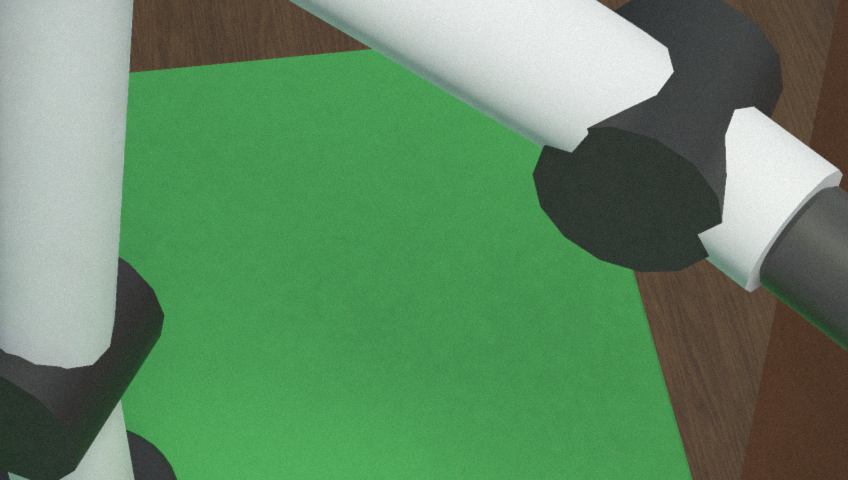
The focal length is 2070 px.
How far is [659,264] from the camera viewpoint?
0.852 metres

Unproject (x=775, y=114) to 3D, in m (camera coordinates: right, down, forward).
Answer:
(0.415, -0.148, 2.449)

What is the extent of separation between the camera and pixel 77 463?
3.150 feet

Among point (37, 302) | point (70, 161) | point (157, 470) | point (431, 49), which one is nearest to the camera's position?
point (431, 49)

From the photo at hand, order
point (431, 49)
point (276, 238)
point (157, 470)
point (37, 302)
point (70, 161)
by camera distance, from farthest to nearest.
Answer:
point (276, 238)
point (157, 470)
point (37, 302)
point (70, 161)
point (431, 49)

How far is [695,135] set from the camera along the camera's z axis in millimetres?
811

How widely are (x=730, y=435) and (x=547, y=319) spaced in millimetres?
980

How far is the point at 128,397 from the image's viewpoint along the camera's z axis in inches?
45.81

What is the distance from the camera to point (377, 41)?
30.58 inches

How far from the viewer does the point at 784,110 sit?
2454 mm

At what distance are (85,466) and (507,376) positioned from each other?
0.272m

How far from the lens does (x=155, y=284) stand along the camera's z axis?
3.998 ft

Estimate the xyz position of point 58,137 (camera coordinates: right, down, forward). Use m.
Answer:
(-0.144, -0.040, 0.815)

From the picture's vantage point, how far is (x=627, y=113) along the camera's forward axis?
81.1 centimetres

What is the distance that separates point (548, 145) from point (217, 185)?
47.8 cm

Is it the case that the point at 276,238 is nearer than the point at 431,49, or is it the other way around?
the point at 431,49

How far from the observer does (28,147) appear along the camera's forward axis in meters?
0.819

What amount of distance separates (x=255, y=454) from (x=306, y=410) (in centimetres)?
4.0

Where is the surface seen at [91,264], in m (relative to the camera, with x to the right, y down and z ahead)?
(-0.143, 0.011, 0.891)

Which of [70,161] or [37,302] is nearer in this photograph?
[70,161]

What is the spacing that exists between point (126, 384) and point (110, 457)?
0.050 meters

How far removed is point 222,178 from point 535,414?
0.849 feet
